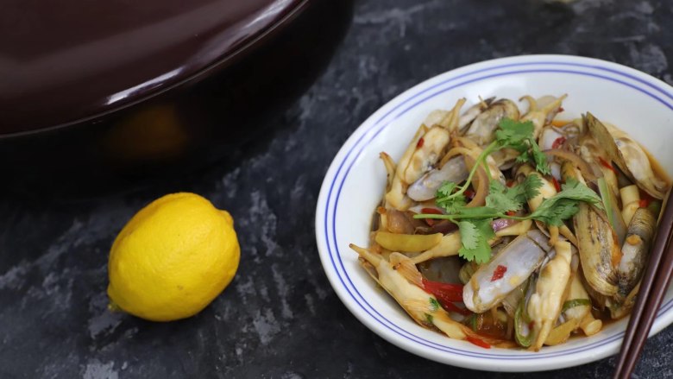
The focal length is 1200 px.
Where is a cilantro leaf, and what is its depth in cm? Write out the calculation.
Pixel: (565, 203)
Edge pixels: (532, 218), (593, 191)
Size in the image = √((593 - 532)² + (218 - 191)²) = 67 px
True size ≈ 3.6 cm
Depth = focal length × true size / size in the image = 1200 × 3.6 / 67 = 64.5 cm
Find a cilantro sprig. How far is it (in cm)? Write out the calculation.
Pixel: (507, 196)
Edge pixels: (414, 217), (573, 179)
Size in the image = √((573 - 414)² + (217 - 179)²) = 163 px
True size ≈ 8.9 cm
Depth = focal length × true size / size in the image = 1200 × 8.9 / 163 = 65.5 cm
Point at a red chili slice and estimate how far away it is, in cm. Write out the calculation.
Pixel: (443, 291)
Edge pixels: (423, 284), (462, 296)
Size in the image = √((462 - 423)² + (296 - 284)²) = 41 px
True size ≈ 2.2 cm
Depth = focal length × true size / size in the image = 1200 × 2.2 / 41 = 64.4 cm
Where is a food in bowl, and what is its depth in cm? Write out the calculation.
Pixel: (516, 224)
Edge pixels: (350, 245), (658, 204)
Size in the image = √((658 - 350)² + (245 - 204)²) = 311 px
True size ≈ 16.9 cm
Depth = focal length × true size / size in the image = 1200 × 16.9 / 311 = 65.2 cm
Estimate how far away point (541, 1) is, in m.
0.872
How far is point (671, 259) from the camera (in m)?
0.602
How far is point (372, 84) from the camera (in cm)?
84.9
